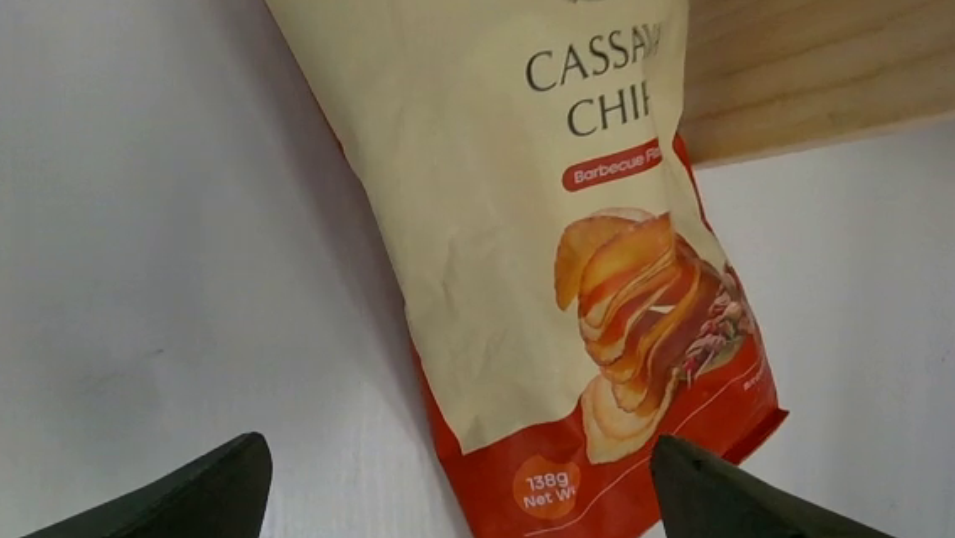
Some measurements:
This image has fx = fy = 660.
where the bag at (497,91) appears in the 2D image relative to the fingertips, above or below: above
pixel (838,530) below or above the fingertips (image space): below
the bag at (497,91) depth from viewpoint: 195 mm
